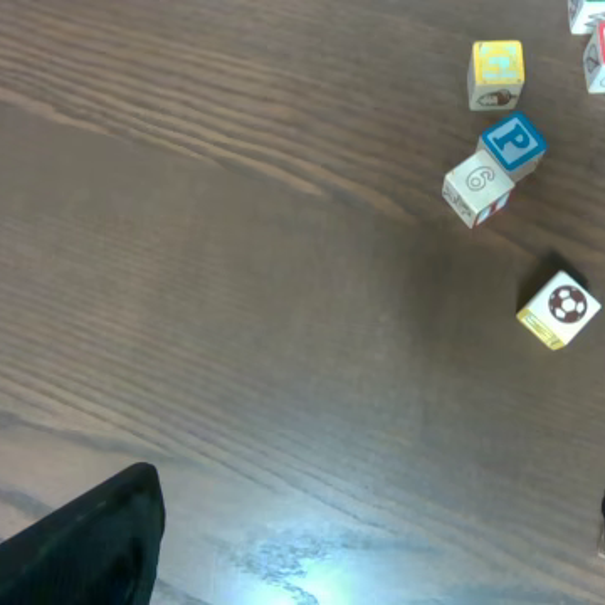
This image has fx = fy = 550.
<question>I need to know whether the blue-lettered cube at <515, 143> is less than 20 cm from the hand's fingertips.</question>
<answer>No.</answer>
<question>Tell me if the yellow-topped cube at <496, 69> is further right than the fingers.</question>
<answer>Yes.</answer>
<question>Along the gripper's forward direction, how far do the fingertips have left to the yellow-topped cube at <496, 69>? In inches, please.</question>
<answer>It's 11.6 in.</answer>
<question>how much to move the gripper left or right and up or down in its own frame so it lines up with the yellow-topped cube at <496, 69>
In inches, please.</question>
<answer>The gripper should go 2.9 in to the right and 2.1 in up.</answer>
